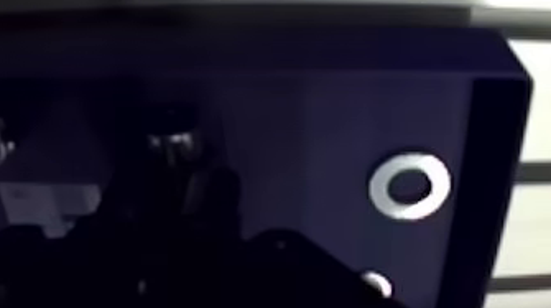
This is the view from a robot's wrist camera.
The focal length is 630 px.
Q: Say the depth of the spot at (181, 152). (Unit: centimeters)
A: 16.7 centimeters
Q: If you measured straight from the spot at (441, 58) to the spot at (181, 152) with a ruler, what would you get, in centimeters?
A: 7.1 centimeters
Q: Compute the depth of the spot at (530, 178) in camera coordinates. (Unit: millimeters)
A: 193 millimeters
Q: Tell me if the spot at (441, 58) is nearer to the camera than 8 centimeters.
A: no
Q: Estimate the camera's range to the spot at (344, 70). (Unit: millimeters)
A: 137 millimeters
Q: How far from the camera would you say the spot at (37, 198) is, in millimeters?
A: 192 millimeters
